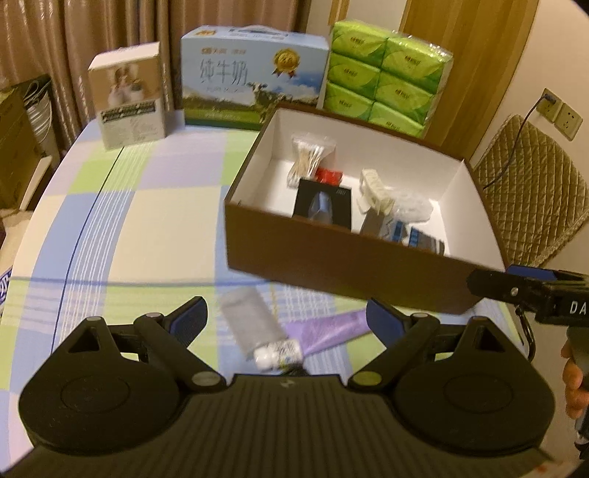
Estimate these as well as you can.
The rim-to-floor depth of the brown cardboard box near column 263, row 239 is 0.114 m.
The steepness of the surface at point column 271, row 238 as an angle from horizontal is 90°.
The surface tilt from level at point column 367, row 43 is 87°.
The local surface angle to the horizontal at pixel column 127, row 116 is 90°.
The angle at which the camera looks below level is 52°.
